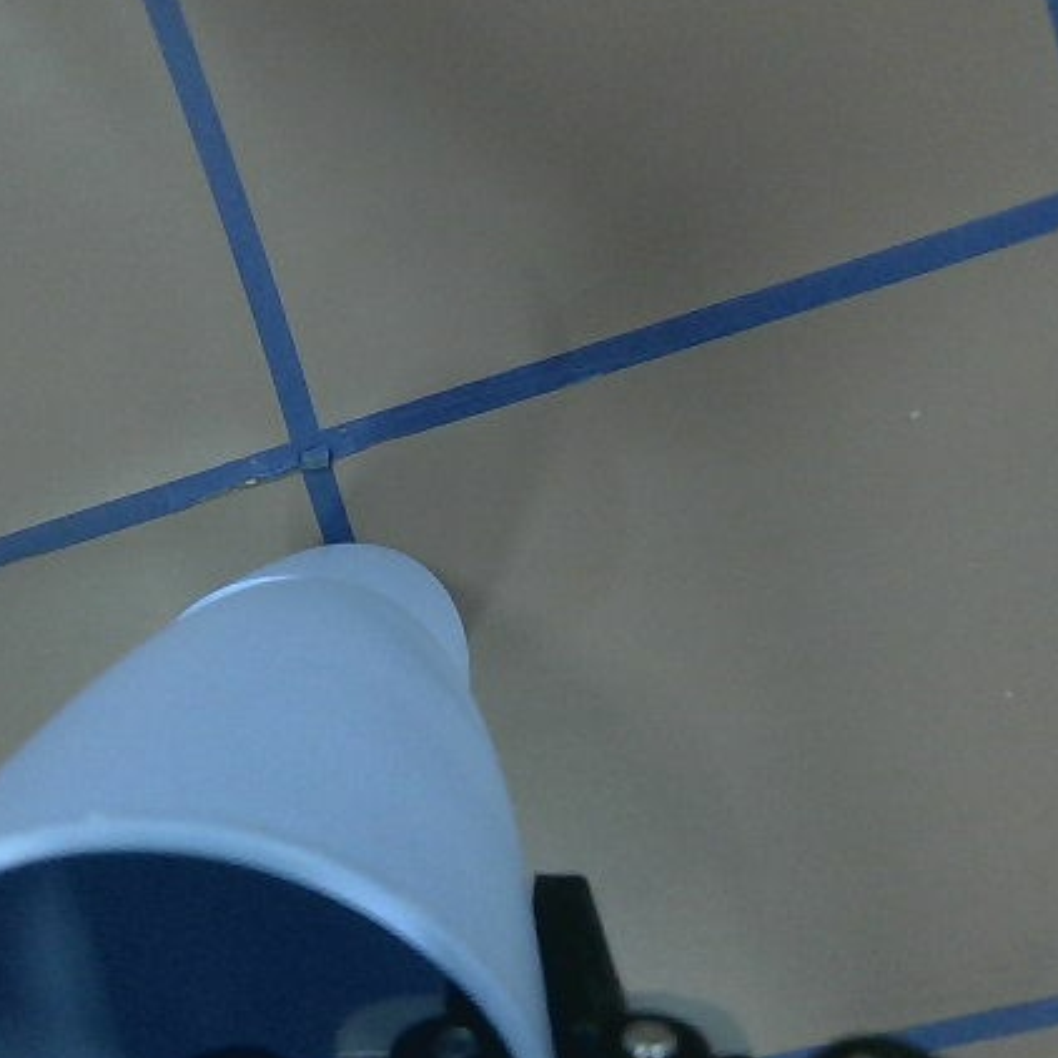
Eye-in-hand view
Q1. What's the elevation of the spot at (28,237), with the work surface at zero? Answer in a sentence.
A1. Its height is 0.000 metres.

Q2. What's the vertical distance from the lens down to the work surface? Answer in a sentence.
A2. The camera is at 0.358 metres.

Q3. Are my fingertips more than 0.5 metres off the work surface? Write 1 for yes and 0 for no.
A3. 0

